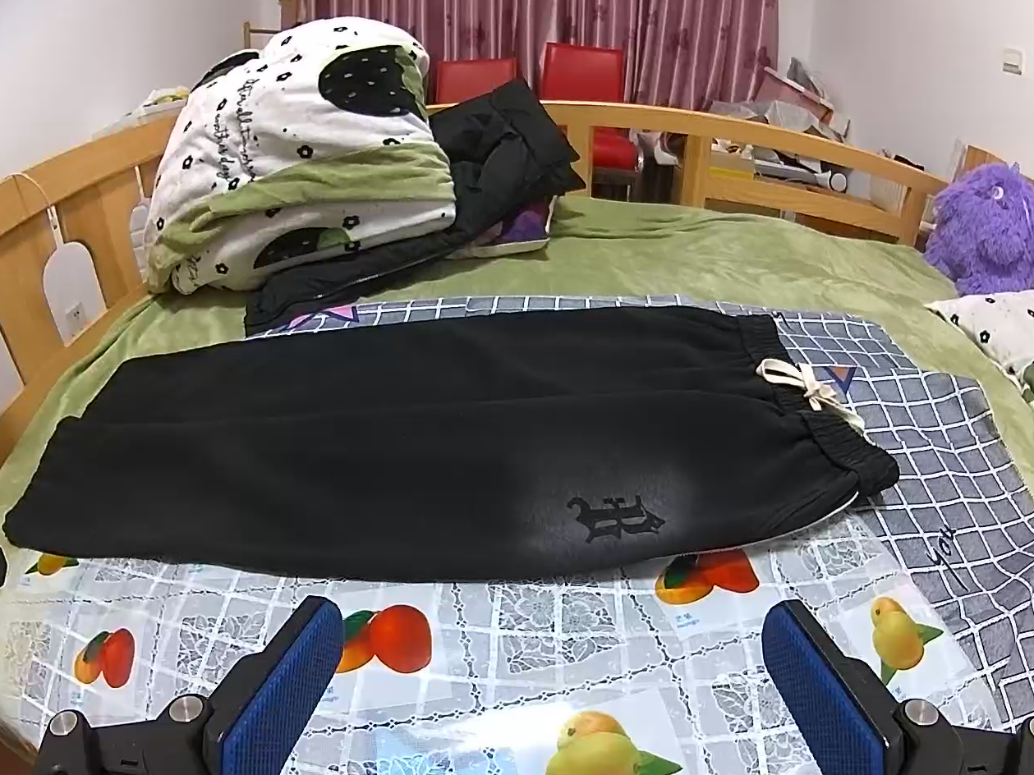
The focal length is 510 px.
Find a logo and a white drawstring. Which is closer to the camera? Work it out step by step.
Logo: pixel (614, 516), depth ≈ 38.7 cm
White drawstring: pixel (812, 392), depth ≈ 48.4 cm
Compare the depths: 38.7 < 48.4
Closer to the camera: logo
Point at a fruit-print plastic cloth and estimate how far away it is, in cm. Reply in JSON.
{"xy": [528, 738], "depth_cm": 26.5}
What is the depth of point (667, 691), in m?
0.29
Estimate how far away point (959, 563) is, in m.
0.35
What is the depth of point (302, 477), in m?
0.40
